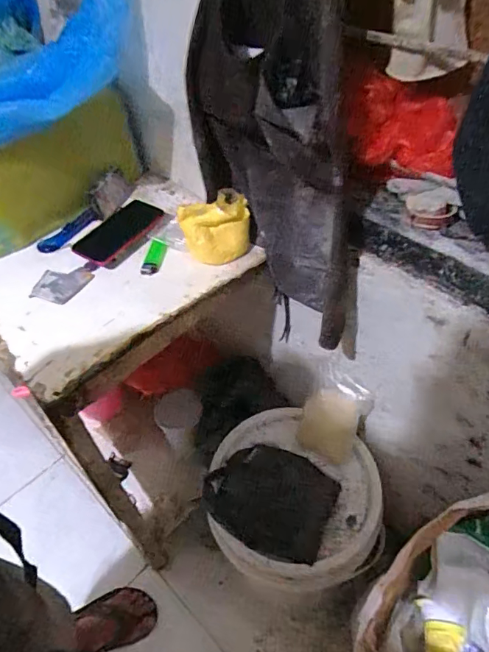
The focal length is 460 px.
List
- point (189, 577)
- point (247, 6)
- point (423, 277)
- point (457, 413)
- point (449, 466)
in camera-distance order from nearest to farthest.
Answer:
point (247, 6) < point (423, 277) < point (457, 413) < point (449, 466) < point (189, 577)

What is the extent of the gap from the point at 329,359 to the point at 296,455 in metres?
0.20

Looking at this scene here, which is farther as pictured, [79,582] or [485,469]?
[79,582]

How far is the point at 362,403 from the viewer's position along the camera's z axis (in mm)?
820

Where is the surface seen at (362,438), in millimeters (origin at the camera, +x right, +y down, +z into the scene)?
(227, 216, 889)

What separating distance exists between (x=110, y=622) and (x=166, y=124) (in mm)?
1038

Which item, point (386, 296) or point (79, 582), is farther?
point (79, 582)

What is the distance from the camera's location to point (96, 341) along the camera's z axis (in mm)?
627

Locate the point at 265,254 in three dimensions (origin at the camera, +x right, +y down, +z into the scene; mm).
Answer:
(33, -112, 721)

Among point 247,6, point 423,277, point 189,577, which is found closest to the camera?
point 247,6

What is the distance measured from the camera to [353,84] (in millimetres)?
603

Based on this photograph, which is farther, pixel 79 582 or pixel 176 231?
pixel 79 582

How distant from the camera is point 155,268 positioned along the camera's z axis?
0.71 m

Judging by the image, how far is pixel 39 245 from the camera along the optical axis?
0.78 meters

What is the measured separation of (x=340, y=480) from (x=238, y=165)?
0.57 meters

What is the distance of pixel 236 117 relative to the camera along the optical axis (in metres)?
0.60

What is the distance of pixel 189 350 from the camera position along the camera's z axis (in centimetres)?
103.9

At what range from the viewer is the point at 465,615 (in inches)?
17.52

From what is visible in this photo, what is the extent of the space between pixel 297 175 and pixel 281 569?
1.995ft

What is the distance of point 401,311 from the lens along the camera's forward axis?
0.63 meters

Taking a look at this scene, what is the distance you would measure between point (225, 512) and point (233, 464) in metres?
0.09

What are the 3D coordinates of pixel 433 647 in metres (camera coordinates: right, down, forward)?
(0.181, 0.308, 0.442)

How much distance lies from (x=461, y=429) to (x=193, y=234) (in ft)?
1.61
